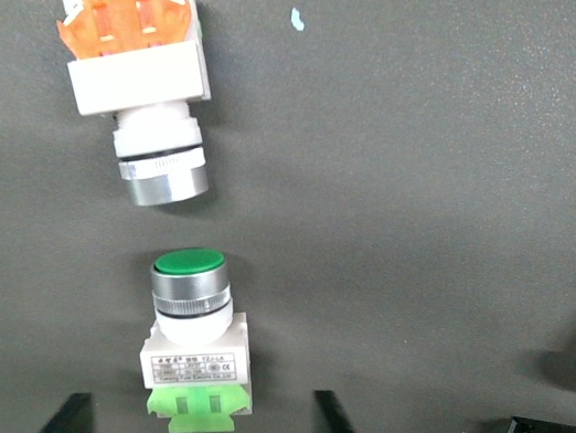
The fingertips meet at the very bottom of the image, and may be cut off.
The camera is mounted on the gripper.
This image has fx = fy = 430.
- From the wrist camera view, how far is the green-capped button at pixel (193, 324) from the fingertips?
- 42 millimetres in a straight line.
